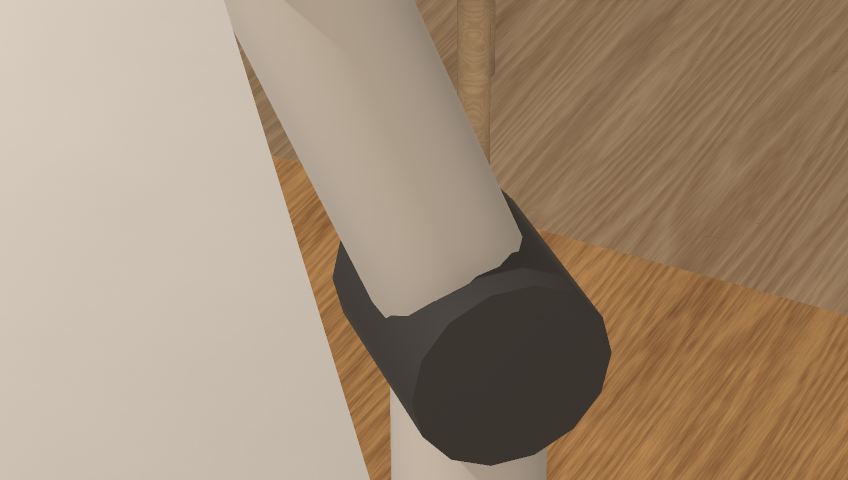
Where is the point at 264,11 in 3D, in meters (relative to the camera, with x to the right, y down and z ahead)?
(-0.054, -0.077, 1.001)

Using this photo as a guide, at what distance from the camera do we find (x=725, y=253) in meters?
2.658

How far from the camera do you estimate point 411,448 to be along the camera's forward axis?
3.750 feet

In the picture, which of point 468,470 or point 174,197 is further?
point 468,470

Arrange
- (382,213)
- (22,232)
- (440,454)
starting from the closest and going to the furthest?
(22,232)
(382,213)
(440,454)

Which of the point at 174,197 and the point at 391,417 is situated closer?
the point at 174,197

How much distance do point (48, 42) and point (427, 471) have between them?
1.523ft

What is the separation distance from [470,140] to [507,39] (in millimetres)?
1918

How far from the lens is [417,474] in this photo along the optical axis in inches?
45.15

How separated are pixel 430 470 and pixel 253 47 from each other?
20.6 centimetres

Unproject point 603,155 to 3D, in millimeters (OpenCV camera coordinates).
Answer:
(169, -80, 2797)

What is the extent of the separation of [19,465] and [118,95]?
0.139m

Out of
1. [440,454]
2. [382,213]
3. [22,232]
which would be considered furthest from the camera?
[440,454]

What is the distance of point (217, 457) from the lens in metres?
0.574

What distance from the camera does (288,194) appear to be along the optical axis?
156.3cm

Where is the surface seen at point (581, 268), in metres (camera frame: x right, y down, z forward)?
(0.080, 0.014, 1.504)

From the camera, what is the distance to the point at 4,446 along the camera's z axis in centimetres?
57.7

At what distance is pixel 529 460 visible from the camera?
1148 millimetres

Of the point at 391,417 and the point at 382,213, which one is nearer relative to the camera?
the point at 382,213

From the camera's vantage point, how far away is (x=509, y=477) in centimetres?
114.4

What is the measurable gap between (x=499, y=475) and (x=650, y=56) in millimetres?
1841

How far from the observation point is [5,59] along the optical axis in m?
0.702

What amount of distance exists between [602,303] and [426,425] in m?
0.393
